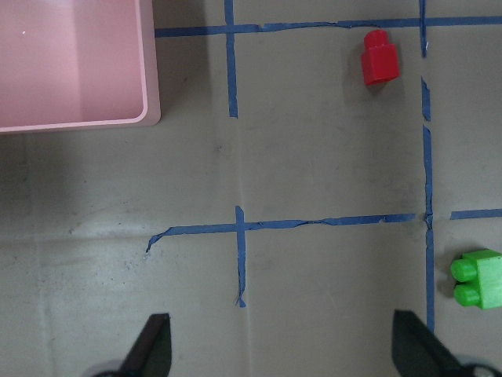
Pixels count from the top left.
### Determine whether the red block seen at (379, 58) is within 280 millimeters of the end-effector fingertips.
Nope.

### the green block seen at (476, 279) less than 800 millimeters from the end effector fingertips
Yep.

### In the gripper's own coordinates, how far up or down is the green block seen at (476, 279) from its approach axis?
Down by 77 millimeters.

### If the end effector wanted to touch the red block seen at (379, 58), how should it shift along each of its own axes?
Right by 131 millimeters / up by 182 millimeters / forward by 270 millimeters.

